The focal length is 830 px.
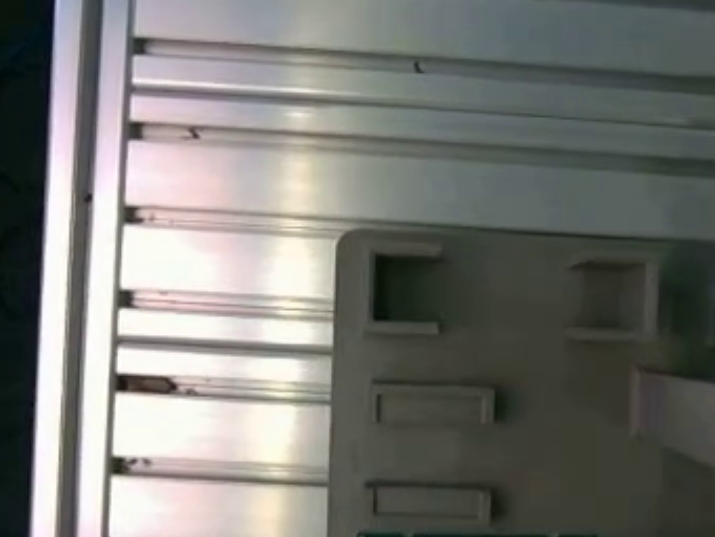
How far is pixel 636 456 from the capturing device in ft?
1.24

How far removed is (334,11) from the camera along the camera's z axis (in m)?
0.41

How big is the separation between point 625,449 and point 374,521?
123mm

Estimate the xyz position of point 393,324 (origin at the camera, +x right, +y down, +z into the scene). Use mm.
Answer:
(15, 24, 353)

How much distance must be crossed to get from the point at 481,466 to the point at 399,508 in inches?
1.70

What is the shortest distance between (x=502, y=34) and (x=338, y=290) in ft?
0.47

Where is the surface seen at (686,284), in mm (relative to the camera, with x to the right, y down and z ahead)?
(155, 7, 382)

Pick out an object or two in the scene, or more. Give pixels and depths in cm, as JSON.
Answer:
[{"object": "ribbed aluminium desk", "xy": [489, 57], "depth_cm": 40.0}, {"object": "flat grey plastic fixture plate", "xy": [552, 391], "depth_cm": 38.2}]

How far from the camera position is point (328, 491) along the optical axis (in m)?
0.39

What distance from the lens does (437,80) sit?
1.314ft

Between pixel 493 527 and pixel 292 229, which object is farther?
pixel 292 229

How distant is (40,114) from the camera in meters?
1.25

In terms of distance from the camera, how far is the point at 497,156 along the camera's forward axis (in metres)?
0.40

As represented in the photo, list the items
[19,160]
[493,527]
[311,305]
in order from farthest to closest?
[19,160], [311,305], [493,527]

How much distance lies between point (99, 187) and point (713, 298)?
0.29 metres

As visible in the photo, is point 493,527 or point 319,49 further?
point 319,49

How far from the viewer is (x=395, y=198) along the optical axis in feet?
1.30

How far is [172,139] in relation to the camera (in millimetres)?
411
